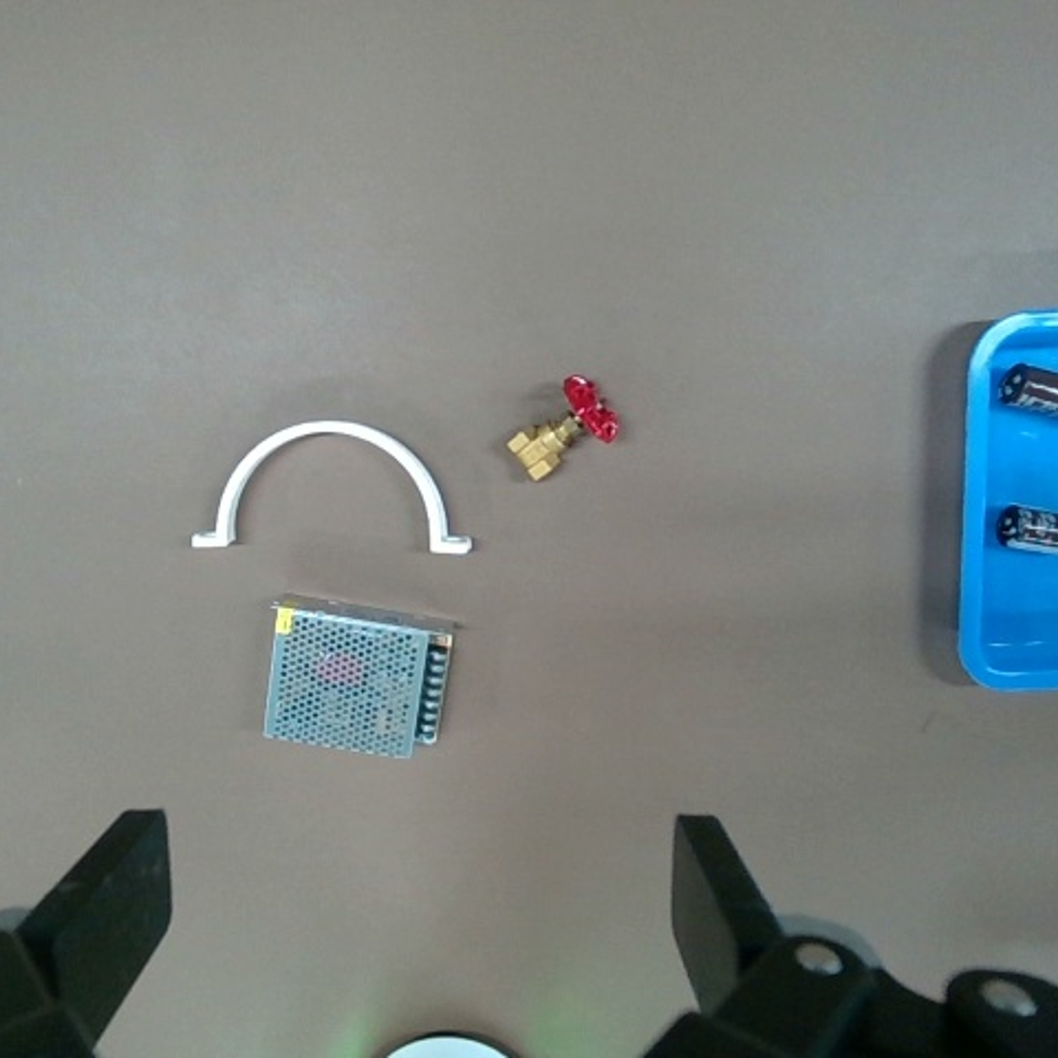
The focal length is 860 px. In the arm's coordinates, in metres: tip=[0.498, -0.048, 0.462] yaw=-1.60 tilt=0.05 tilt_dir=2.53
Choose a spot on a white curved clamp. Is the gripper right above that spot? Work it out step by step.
White curved clamp: pixel (439, 541)
Where the gripper would land: (479, 539)
Gap right in the image ≈ -0.027 m
Gap up in the image ≈ 0.002 m
Image right, in the arm's axes = (cos(yaw), sin(yaw)) = (cos(-1.60), sin(-1.60)) = (-0.029, -1.000)
Image up, in the arm's axes = (-sin(yaw), cos(yaw)) = (1.000, -0.029)
Move = gap right × image right + gap up × image up = -0.027 × (-0.029, -1.000) + 0.002 × (1.000, -0.029) = (0.003, 0.027) m
Goal = tip + move = (0.498, -0.048) + (0.003, 0.027) = (0.501, -0.021) m
Distance to move = √(0.003² + 0.027²) = 0.027 m
Lined up (within 0.02 m)? 0.027 ≥ 0.02, so no
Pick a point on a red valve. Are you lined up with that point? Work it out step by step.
Red valve: pixel (583, 395)
Where the gripper would land: (479, 539)
Gap right in the image ≈ 0.072 m
Gap up in the image ≈ 0.101 m
Image right, in the arm's axes = (cos(yaw), sin(yaw)) = (cos(-1.60), sin(-1.60)) = (-0.029, -1.000)
Image up, in the arm's axes = (-sin(yaw), cos(yaw)) = (1.000, -0.029)
Move = gap right × image right + gap up × image up = 0.072 × (-0.029, -1.000) + 0.101 × (1.000, -0.029) = (0.099, -0.075) m
Goal = tip + move = (0.498, -0.048) + (0.099, -0.075) = (0.597, -0.123) m
Distance to move = √(0.099² + (-0.075)²) = 0.124 m
Lined up (within 0.02 m)? 0.124 ≥ 0.02, so no
